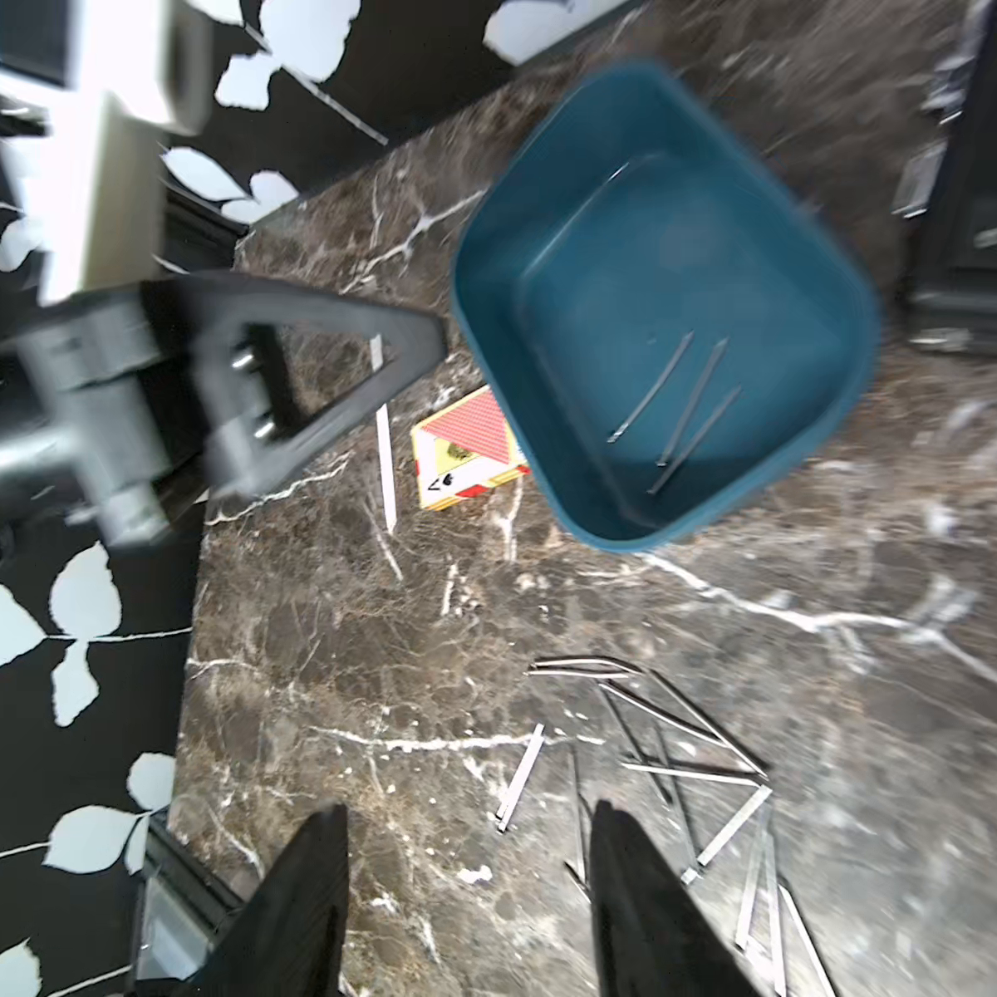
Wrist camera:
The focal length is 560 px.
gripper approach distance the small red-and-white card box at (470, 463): 0.317 metres
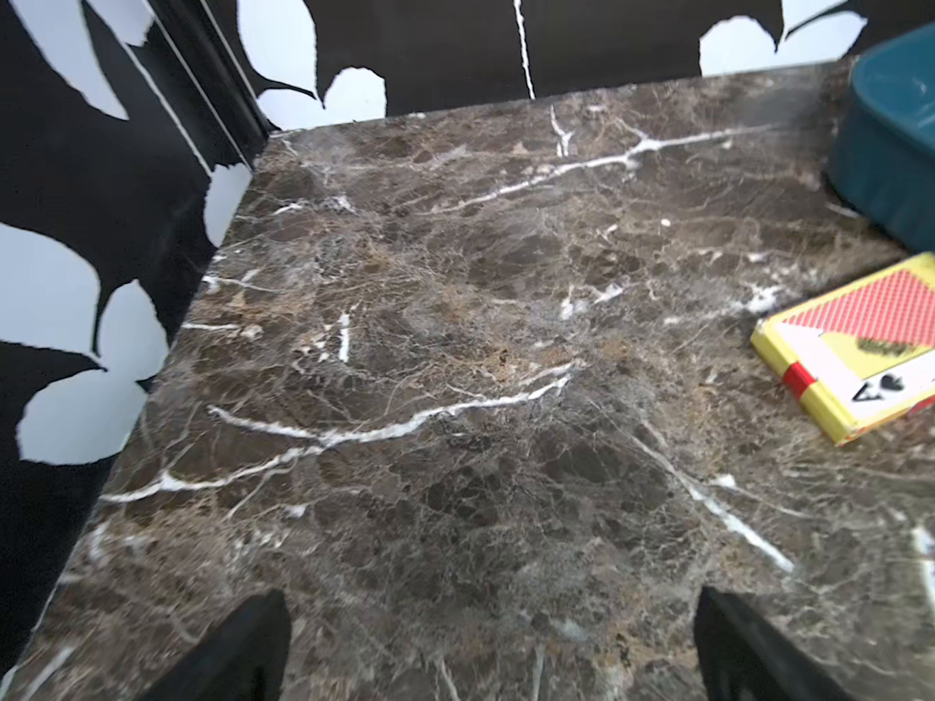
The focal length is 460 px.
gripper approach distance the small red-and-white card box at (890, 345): 0.142 metres
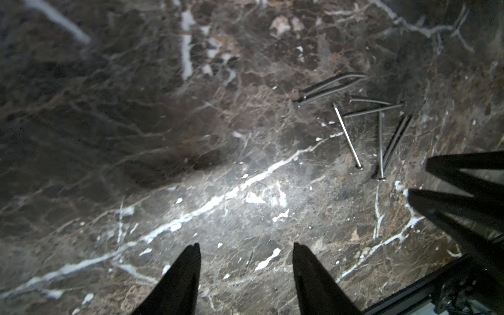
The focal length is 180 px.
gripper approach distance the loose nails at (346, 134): 0.099 metres
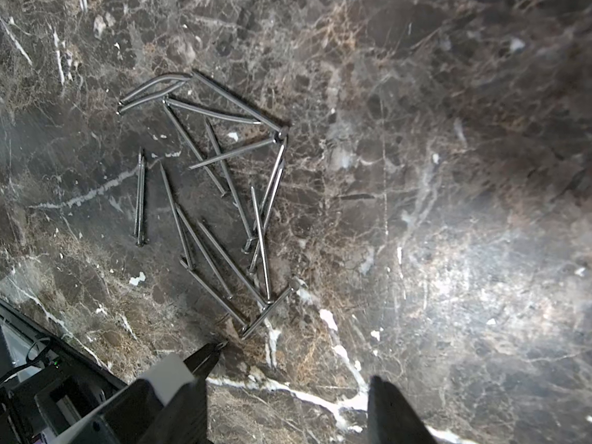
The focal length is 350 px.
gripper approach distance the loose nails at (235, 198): 0.126 metres
